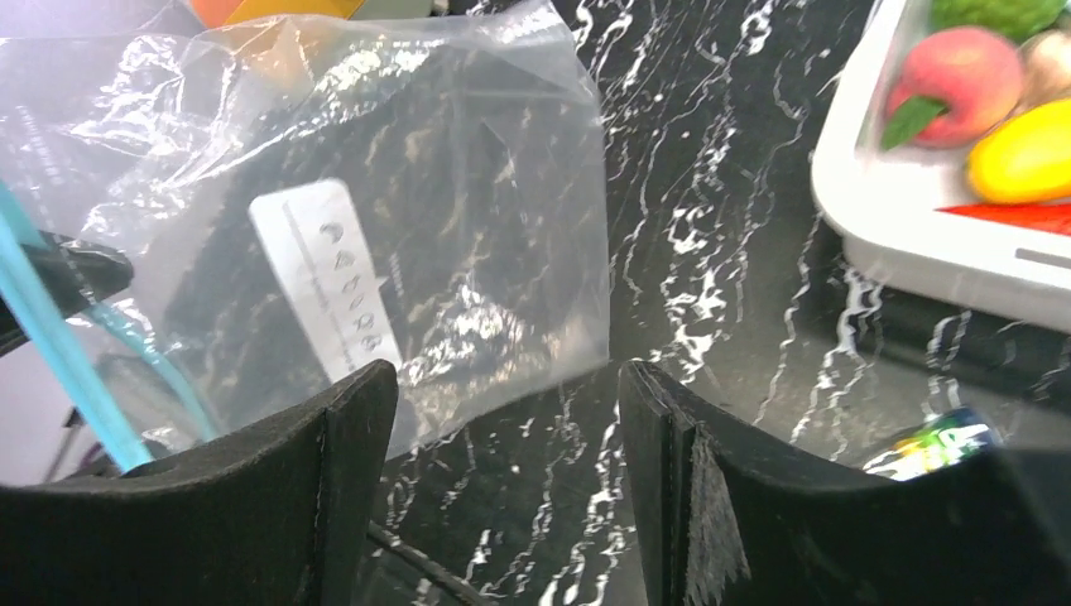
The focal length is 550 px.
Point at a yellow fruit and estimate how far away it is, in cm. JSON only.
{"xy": [1021, 158], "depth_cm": 32.5}
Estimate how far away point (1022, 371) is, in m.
0.334
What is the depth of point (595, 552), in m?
0.399
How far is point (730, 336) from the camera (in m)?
0.407
